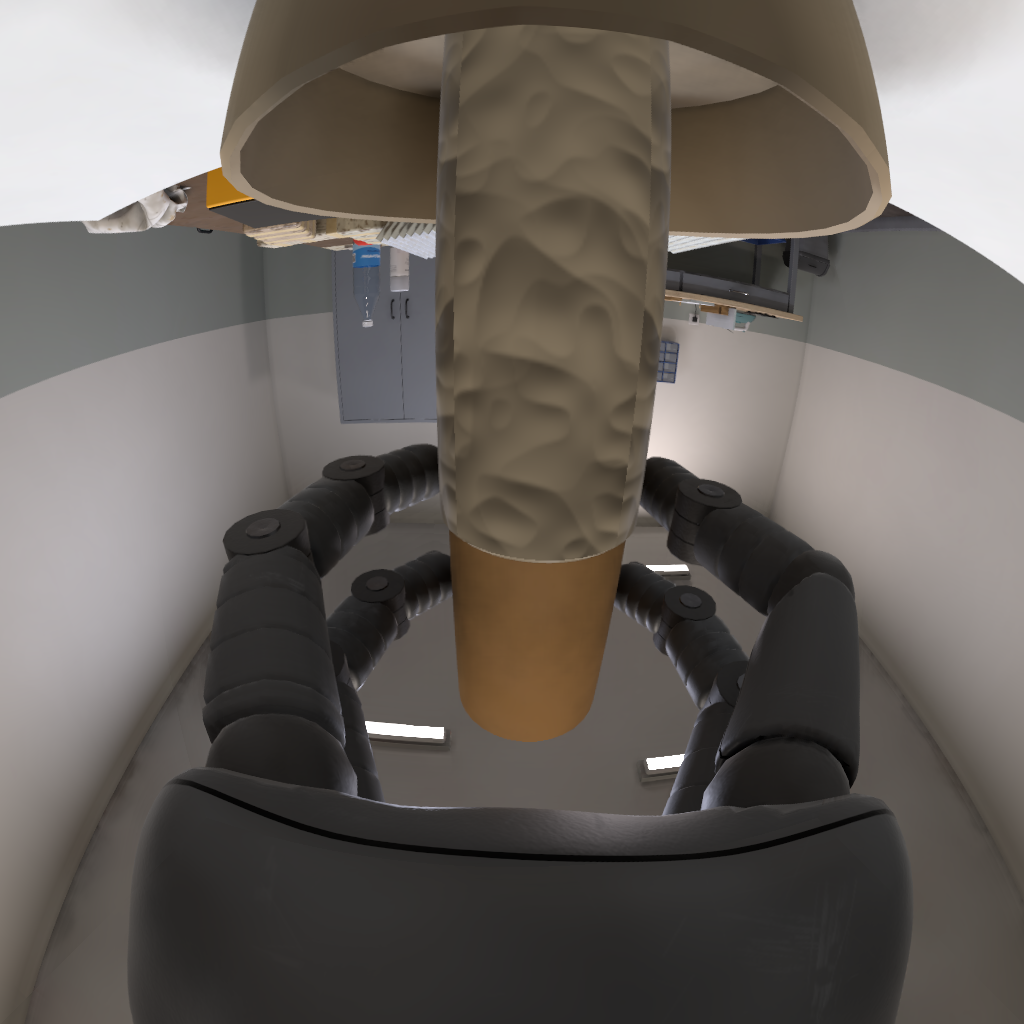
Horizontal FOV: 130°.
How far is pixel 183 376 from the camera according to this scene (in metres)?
2.038

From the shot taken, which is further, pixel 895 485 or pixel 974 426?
pixel 895 485

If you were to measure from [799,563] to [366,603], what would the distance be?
106 mm

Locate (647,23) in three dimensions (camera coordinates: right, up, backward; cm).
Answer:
(1.4, 4.9, -2.5)

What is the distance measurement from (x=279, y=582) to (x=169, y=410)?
106.38 inches

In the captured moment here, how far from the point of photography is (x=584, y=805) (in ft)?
5.251

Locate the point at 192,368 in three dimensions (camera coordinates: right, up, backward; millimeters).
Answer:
(-1886, 847, -2113)

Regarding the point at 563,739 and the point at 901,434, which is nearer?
the point at 563,739

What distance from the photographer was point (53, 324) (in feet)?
3.392

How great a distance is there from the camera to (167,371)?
1886mm

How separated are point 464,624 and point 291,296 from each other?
3.580 metres

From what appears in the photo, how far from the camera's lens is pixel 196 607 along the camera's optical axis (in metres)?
2.239

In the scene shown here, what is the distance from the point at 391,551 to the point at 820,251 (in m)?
3.965

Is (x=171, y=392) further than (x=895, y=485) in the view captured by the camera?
No

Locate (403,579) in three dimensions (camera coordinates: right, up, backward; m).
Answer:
(-0.032, -0.020, -0.129)

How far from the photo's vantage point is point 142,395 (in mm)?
1708

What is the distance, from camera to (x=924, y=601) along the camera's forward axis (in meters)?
1.857

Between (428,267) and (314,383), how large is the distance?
135.1 cm

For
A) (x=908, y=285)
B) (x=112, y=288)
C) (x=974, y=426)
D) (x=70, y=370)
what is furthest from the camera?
(x=908, y=285)

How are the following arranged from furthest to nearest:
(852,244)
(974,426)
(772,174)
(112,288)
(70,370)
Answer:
(852,244) > (974,426) > (112,288) > (70,370) > (772,174)

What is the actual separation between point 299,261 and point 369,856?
11.950ft

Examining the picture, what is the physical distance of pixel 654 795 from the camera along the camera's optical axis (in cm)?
162.3

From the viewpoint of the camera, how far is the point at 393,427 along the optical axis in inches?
132.25
